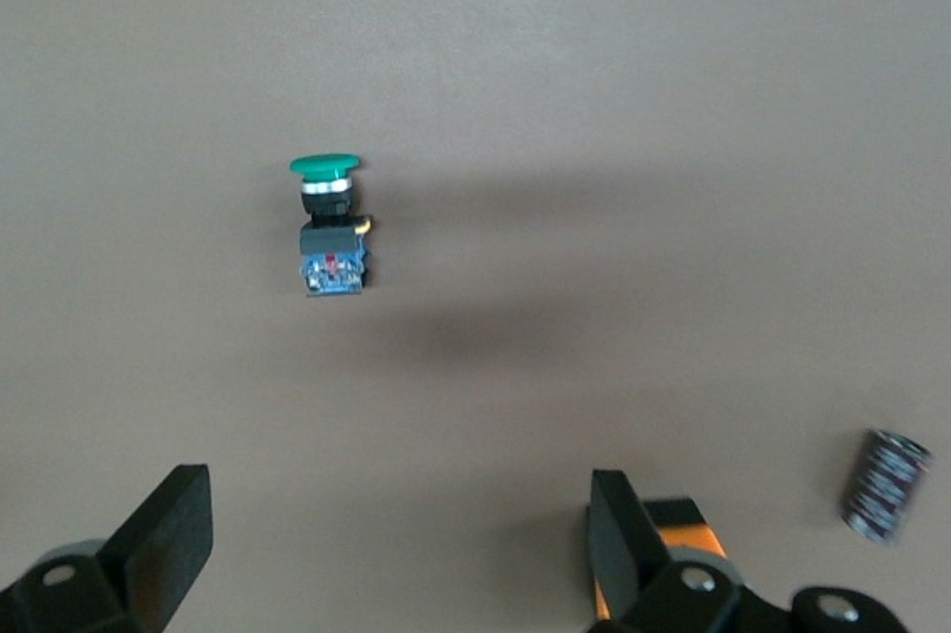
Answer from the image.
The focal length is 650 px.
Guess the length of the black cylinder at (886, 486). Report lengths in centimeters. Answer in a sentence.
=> It comes to about 6.6cm.
